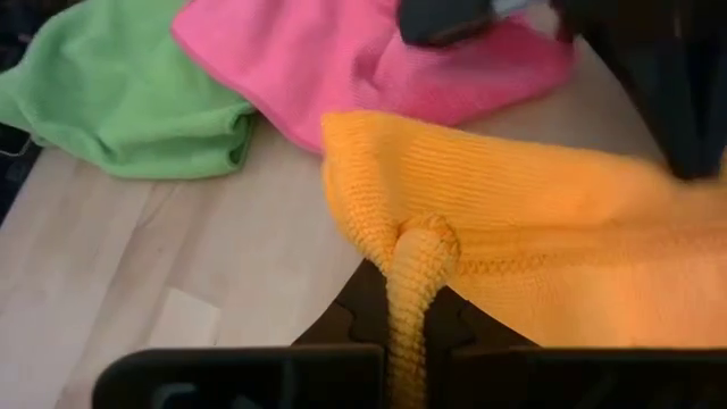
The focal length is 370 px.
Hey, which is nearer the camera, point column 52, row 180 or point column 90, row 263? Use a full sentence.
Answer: Between point column 52, row 180 and point column 90, row 263, the one closer to the camera is point column 90, row 263.
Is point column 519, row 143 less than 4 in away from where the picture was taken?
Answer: No.
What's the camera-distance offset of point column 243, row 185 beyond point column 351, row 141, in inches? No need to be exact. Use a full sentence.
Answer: The distance from the camera to point column 243, row 185 exceeds that to point column 351, row 141 by 4 in.
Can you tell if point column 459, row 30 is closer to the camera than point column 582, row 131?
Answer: Yes.
